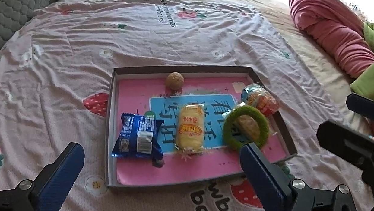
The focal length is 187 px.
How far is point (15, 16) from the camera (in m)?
0.557
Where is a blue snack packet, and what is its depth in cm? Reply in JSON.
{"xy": [138, 136], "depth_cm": 26.3}
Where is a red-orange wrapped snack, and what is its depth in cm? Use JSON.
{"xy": [260, 98], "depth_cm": 30.4}
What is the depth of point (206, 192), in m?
0.239
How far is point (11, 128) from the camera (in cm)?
26.4
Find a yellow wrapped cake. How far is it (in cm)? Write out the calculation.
Position in the image: (191, 128)
Edge pixels: (177, 128), (204, 129)
Apparent size = √((204 − 177)² + (129 − 128)²) = 27 px
Physical size ≈ 4.2 cm
Distance = focal length × physical size / apparent size = 187 × 4.2 / 27 = 29.1 cm
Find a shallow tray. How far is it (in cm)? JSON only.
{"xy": [110, 112], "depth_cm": 29.3}
